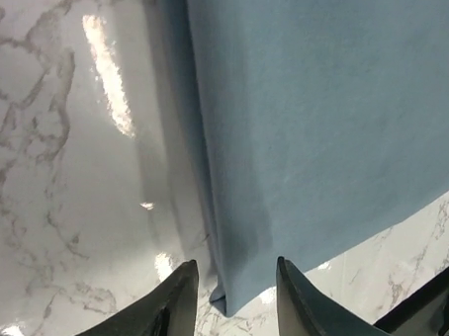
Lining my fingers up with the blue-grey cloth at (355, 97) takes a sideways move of 5.3 cm to the right.
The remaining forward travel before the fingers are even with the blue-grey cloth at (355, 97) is 6.9 cm.
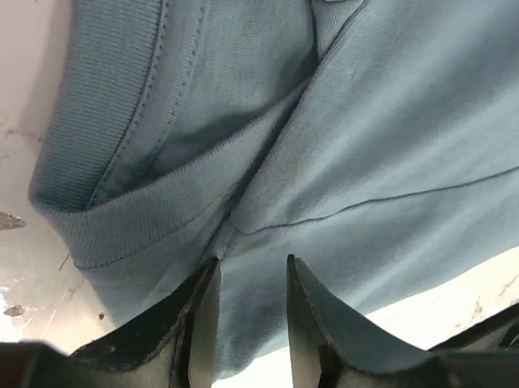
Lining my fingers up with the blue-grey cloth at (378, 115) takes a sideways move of 4.2 cm to the right.
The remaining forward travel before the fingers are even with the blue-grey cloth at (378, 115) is 3.4 cm.
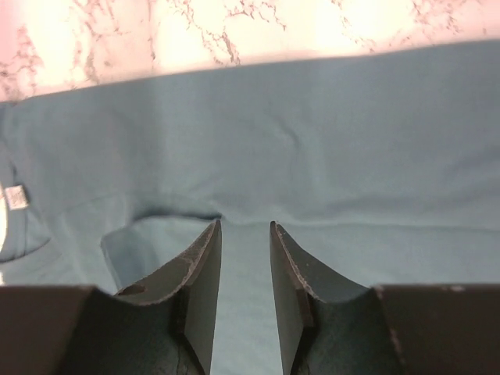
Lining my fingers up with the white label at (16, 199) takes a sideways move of 26.7 cm to the left.
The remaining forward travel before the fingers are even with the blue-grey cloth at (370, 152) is 10.8 cm.
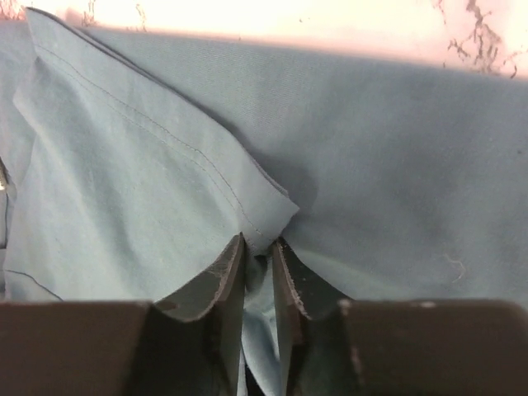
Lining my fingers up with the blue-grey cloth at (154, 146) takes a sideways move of 5.4 cm to the left.
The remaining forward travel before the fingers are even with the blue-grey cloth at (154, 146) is 5.0 cm.
